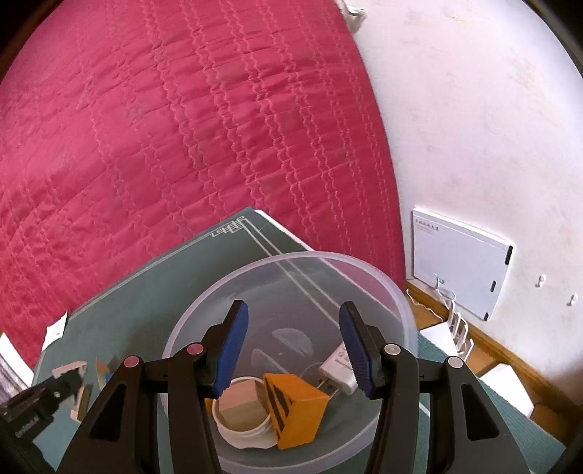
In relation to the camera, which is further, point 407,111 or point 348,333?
point 407,111

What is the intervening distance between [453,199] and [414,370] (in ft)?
2.317

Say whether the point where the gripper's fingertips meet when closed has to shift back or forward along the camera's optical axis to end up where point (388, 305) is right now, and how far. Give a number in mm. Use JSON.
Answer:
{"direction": "forward", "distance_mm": 44}

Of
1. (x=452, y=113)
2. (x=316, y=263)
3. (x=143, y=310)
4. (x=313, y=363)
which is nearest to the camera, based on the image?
(x=313, y=363)

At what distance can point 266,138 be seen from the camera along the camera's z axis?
504mm

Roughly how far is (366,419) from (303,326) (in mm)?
112

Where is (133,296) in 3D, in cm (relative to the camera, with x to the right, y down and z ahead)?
(-31.8, 9.9, 36.4)

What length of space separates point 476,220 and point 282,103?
0.646 m

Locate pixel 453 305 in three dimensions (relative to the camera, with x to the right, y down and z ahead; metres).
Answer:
(0.627, 0.226, 0.687)

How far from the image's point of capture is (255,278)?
26.1 centimetres

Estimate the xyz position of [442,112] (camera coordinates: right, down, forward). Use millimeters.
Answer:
(416, -372, 437)

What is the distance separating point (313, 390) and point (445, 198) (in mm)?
709

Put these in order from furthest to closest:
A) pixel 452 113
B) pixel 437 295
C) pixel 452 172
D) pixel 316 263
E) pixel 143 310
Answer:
pixel 437 295 → pixel 452 172 → pixel 452 113 → pixel 143 310 → pixel 316 263

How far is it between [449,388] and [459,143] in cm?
65.9

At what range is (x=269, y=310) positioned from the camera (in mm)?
241

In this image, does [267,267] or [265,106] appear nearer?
[267,267]

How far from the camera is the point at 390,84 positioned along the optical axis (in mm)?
516

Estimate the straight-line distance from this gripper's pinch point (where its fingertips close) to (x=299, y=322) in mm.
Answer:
95

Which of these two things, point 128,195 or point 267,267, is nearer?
point 267,267

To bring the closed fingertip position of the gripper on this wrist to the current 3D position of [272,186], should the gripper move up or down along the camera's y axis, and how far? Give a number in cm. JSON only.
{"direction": "up", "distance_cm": 18.8}

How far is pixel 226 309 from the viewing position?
24.4cm

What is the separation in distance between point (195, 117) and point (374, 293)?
1.647 ft

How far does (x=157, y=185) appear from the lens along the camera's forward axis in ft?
1.437

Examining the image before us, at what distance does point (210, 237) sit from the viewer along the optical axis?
47.6cm

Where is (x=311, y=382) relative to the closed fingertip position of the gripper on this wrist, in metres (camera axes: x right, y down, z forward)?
(0.014, 0.072, 0.027)

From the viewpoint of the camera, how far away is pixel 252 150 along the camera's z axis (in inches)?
19.76

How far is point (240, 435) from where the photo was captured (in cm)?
10.8
